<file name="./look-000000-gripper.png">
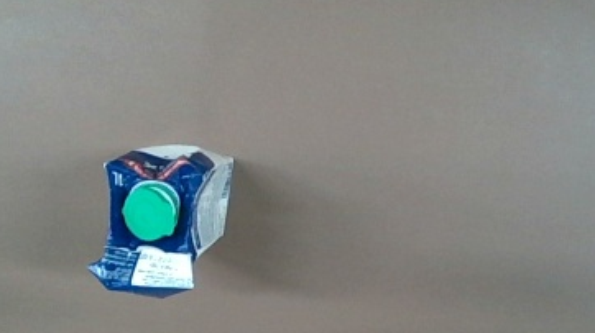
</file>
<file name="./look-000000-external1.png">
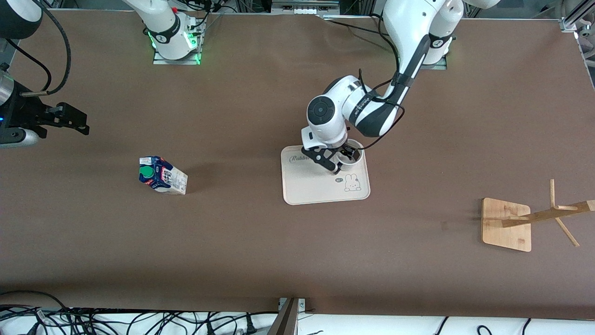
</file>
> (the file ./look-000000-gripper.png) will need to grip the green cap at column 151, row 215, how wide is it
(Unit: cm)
3.2 centimetres
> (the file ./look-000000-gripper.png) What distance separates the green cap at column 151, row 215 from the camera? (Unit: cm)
35.9 centimetres
